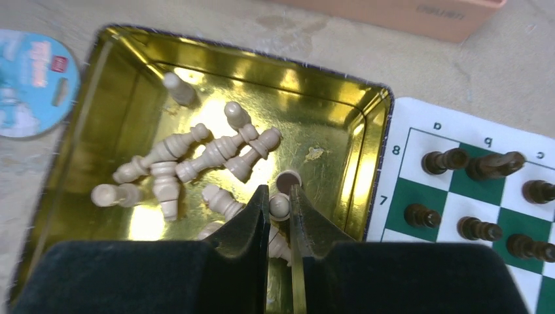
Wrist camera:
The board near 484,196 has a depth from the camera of 20 cm.
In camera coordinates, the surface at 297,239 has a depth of 8 cm.
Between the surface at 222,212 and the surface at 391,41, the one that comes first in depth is the surface at 222,212.
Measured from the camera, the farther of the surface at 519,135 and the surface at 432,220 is the surface at 519,135.
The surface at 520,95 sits 21 cm from the camera.
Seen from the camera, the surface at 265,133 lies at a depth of 19 cm.
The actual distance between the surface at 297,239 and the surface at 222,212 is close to 10 cm.
